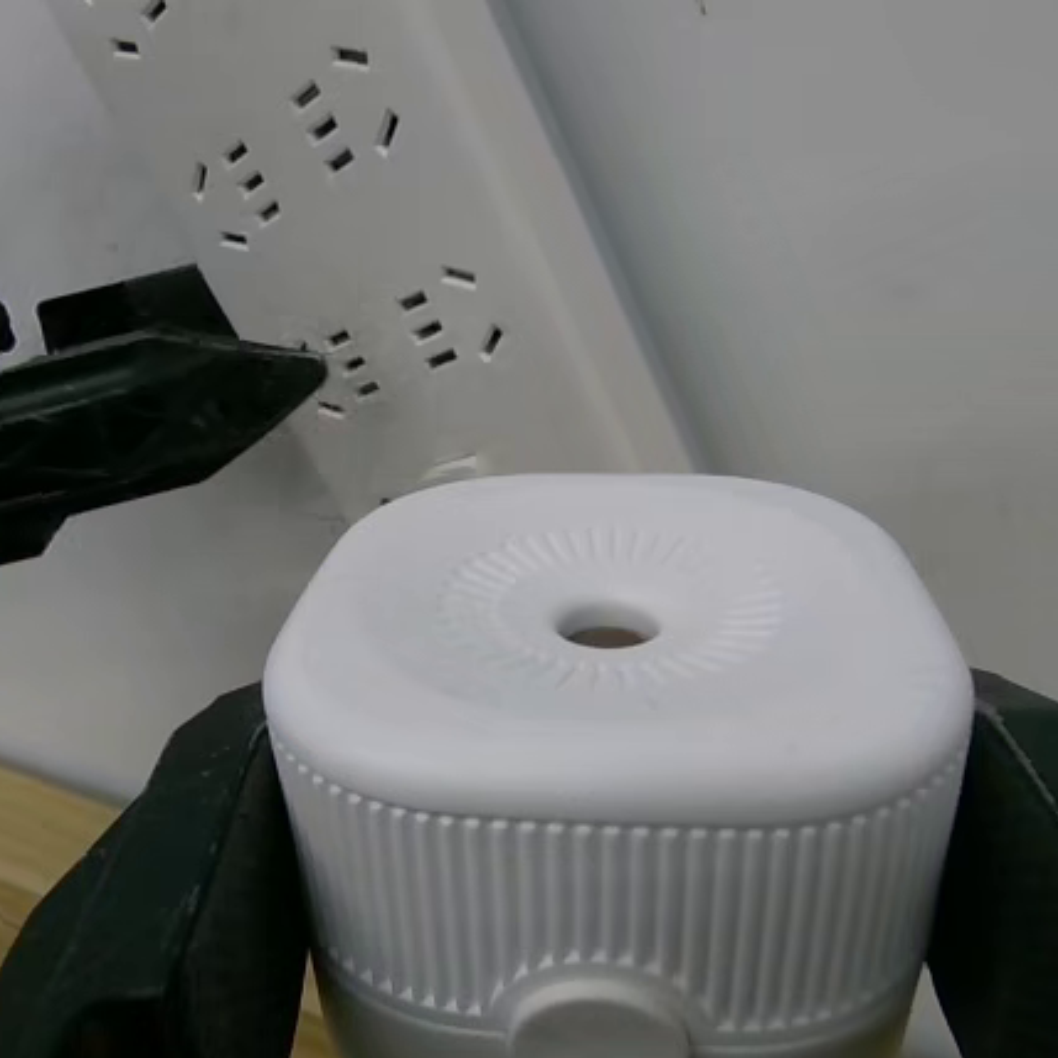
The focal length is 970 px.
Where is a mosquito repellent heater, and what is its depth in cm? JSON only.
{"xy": [612, 738], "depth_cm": 6.5}
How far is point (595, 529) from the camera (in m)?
0.10
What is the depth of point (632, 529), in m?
0.10
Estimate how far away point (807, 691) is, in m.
0.07
